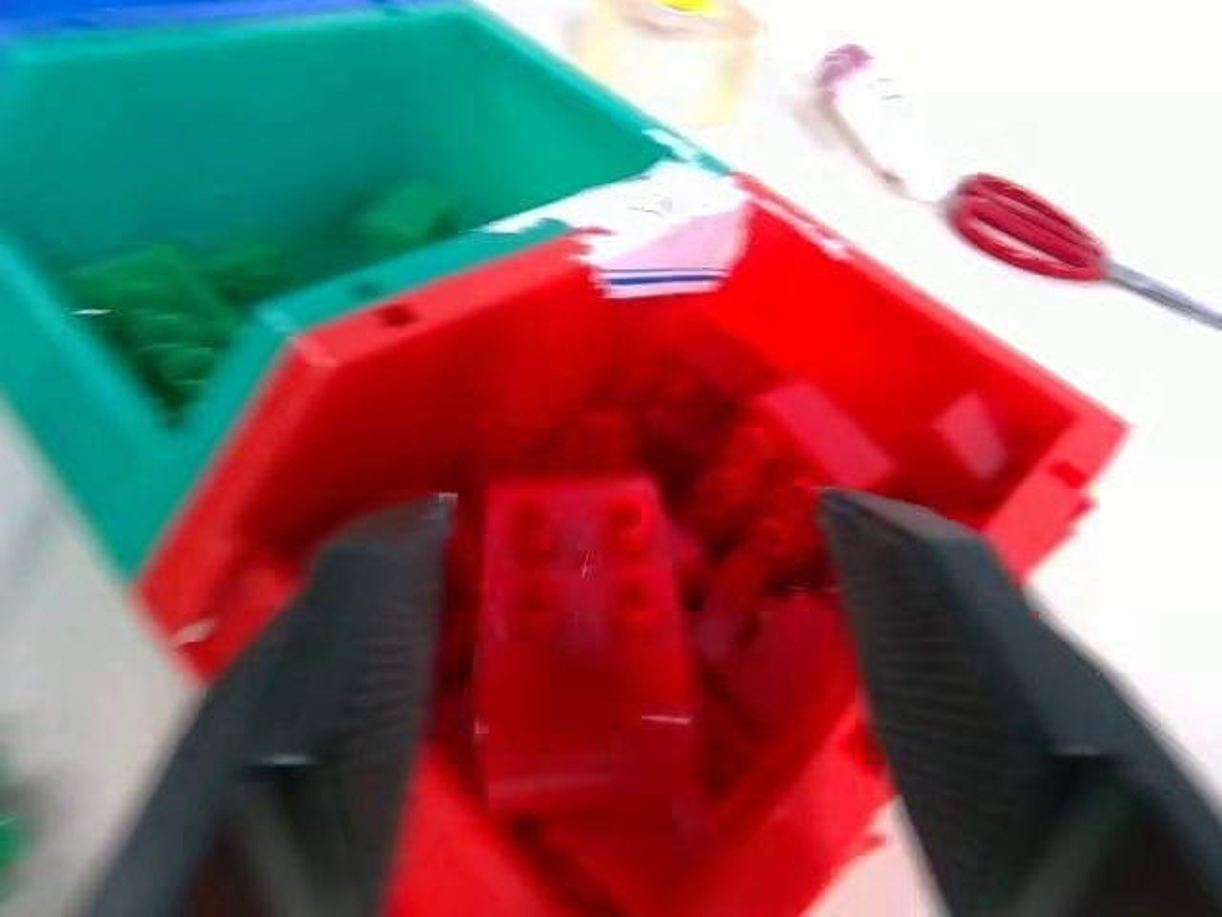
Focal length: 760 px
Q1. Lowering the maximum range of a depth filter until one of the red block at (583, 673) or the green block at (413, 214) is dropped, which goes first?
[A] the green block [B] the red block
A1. A

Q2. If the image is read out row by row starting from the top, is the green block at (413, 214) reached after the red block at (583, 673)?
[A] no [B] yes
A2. A

